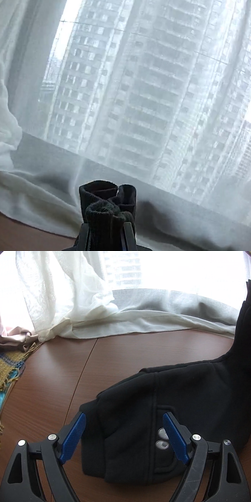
The distance from the camera to the surface at 35,17 is four hundred ten millimetres.
The segment joining the surface at 202,109 and the surface at 237,30 has a length of one hundred fifty-six millimetres.
Seen from the camera, the surface at 202,109 lies at a depth of three hundred eighty-four millimetres.
The distance between the lens and the surface at 12,202 is four hundred seventeen millimetres.
The straight-line distance between the surface at 12,202 and the surface at 239,208 is four hundred ninety-one millimetres.
Of the surface at 142,114 and the surface at 237,30, the one with the larger depth is the surface at 142,114.
The camera is separated from the surface at 239,208 by four hundred seventeen millimetres.
